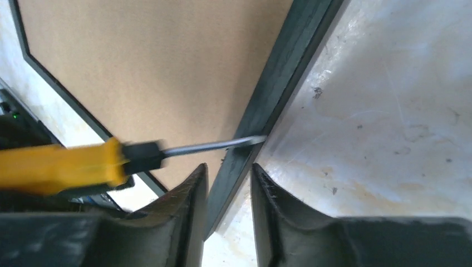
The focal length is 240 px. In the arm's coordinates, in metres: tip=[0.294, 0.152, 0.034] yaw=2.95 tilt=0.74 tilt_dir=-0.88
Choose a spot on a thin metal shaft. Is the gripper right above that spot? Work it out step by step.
Thin metal shaft: at (248, 141)
Where the gripper would land: (238, 161)
Gap right in the picture ≈ 0.011 m
Gap up in the picture ≈ 0.021 m
Picture right, in the arm's axes = (cos(yaw), sin(yaw)) = (cos(2.95), sin(2.95)) = (-0.982, 0.190)
Picture up, in the arm's axes = (-sin(yaw), cos(yaw)) = (-0.190, -0.982)
Move = gap right · picture right + gap up · picture up = 0.011 · (-0.982, 0.190) + 0.021 · (-0.190, -0.982) = (-0.015, -0.019) m
Target = tip + move = (0.294, 0.152) + (-0.015, -0.019) = (0.279, 0.133) m
Distance to move = √((-0.015)² + (-0.019)²) = 0.024 m
Lined up (within 0.02 m)? 0.024 ≥ 0.02, so no
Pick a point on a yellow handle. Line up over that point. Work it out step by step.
Yellow handle: at (44, 169)
Where the gripper would land: (238, 161)
Gap right in the picture ≈ -0.025 m
Gap up in the picture ≈ 0.032 m (measured in the arm's xy plane; from this camera angle, the point appears below the landing spot)
Picture right, in the arm's axes = (cos(yaw), sin(yaw)) = (cos(2.95), sin(2.95)) = (-0.982, 0.190)
Picture up, in the arm's axes = (-sin(yaw), cos(yaw)) = (-0.190, -0.982)
Move = gap right · picture right + gap up · picture up = -0.025 · (-0.982, 0.190) + 0.032 · (-0.190, -0.982) = (0.018, -0.036) m
Target = tip + move = (0.294, 0.152) + (0.018, -0.036) = (0.312, 0.116) m
Distance to move = √(0.018² + (-0.036)²) = 0.040 m
Lined up to begin with (within 0.02 m)? 0.040 ≥ 0.02, so no
